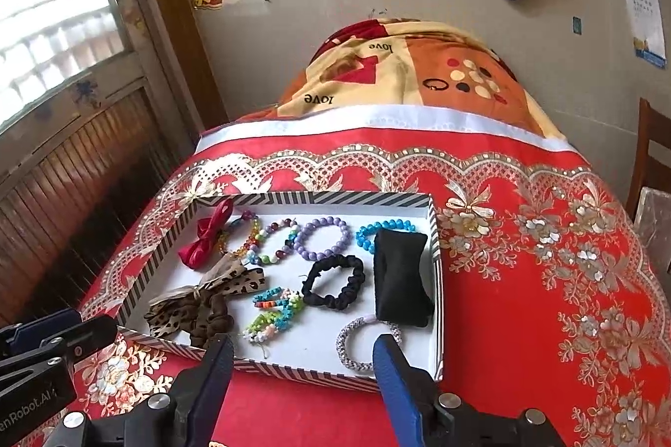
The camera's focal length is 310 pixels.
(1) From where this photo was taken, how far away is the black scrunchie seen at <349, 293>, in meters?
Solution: about 0.289 meters
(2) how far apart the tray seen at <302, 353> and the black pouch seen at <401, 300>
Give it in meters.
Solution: about 0.100 meters
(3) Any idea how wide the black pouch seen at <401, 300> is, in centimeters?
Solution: about 4.4 centimeters
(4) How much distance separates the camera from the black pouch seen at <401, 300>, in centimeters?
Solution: about 25.2 centimeters
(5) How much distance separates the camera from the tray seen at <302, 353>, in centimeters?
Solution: about 26.7 centimeters
